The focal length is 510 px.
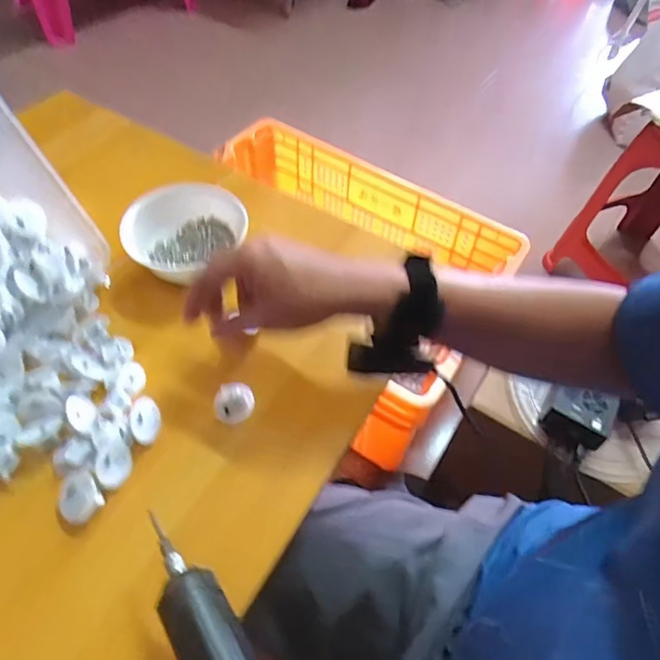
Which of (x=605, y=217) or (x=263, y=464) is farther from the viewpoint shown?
(x=605, y=217)

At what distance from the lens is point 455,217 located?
0.885m

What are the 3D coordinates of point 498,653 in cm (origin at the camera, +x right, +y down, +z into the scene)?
(10.0, 19.1, 30.6)

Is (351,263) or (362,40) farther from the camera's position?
(362,40)

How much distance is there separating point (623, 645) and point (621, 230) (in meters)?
1.229

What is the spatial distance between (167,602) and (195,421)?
0.519 feet

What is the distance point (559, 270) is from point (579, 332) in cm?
87.1

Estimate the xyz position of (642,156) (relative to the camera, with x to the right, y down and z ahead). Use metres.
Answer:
(0.548, -0.305, 0.852)

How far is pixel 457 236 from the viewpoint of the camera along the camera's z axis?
90.8 centimetres

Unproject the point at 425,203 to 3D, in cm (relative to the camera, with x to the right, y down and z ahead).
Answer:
(17.2, -22.8, 90.0)

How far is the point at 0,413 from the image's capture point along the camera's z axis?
1.385 feet

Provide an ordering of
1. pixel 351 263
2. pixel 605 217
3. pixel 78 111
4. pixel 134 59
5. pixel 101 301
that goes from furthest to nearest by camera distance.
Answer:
pixel 134 59
pixel 605 217
pixel 78 111
pixel 101 301
pixel 351 263

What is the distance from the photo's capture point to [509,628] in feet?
1.028

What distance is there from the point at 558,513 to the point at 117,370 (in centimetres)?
40.4

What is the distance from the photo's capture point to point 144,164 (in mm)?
644

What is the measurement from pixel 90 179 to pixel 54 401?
0.340 meters

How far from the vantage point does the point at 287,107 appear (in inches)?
84.06

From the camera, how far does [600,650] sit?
245mm

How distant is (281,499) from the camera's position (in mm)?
414

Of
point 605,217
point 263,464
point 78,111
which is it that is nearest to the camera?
point 263,464

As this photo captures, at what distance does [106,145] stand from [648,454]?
2.502ft

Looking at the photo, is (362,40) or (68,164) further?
(362,40)

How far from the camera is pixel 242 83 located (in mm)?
1937
